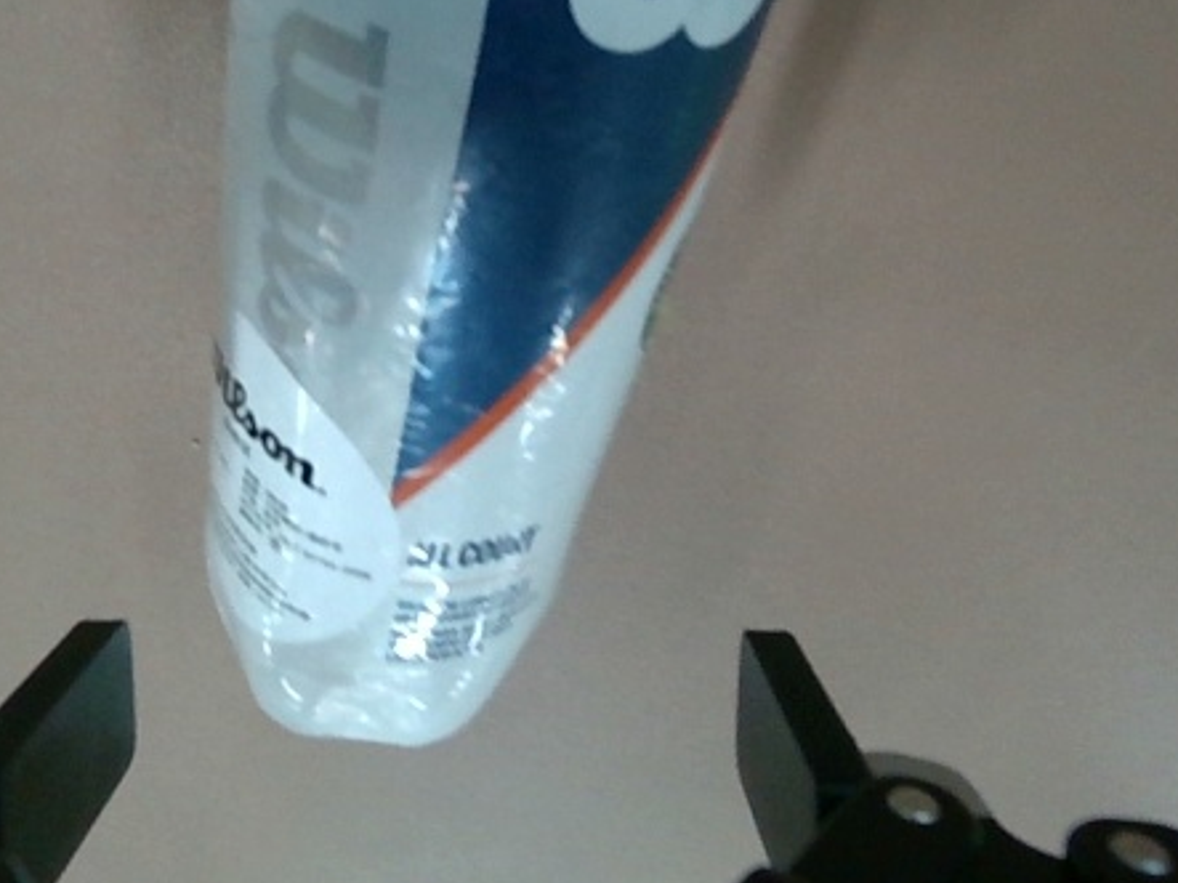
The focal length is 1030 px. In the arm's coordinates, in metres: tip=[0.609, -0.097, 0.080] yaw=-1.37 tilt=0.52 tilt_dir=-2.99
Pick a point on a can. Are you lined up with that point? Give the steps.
Can: pixel (466, 182)
Spot straight below the gripper: (444, 609)
Error right in the image ~ 0.008 m
Error up in the image ~ 0.084 m
Image right, in the arm's axes = (cos(yaw), sin(yaw)) = (cos(-1.37), sin(-1.37)) = (0.199, -0.980)
Image up, in the arm's axes = (-sin(yaw), cos(yaw)) = (0.980, 0.199)
Move = error right * image right + error up * image up = 0.008 * (0.199, -0.980) + 0.084 * (0.980, 0.199) = (0.084, 0.009) m
Goal = tip + move = (0.609, -0.097) + (0.084, 0.009) = (0.693, -0.088) m
Length of the move = sqrt(0.084**2 + 0.009**2) = 0.084 m
Lined up (within 0.02 m)? 0.084 >= 0.02, so no
